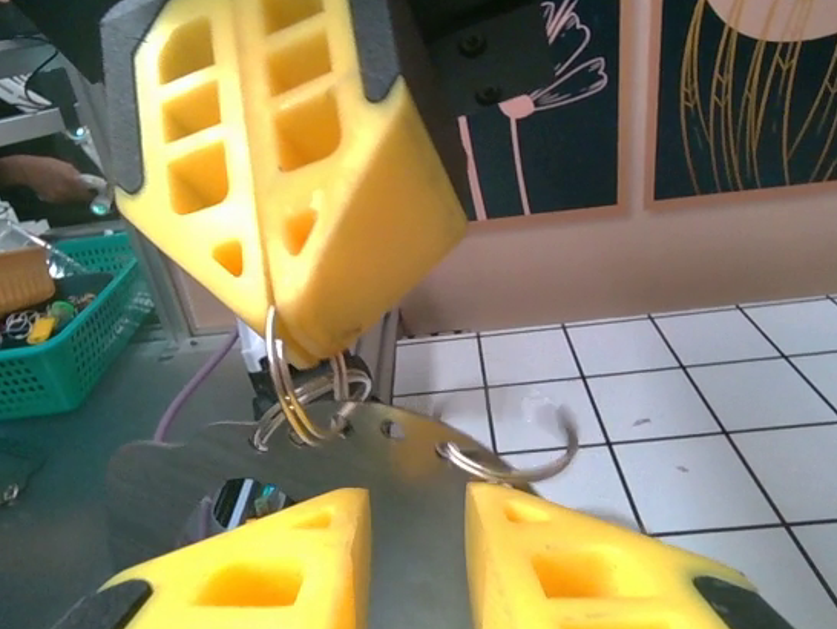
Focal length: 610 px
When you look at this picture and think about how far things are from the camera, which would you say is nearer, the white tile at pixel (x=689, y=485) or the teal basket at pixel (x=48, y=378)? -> white tile
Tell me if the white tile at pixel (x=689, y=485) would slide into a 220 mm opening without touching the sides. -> yes
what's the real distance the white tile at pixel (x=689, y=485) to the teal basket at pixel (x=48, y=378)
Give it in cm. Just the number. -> 63.6
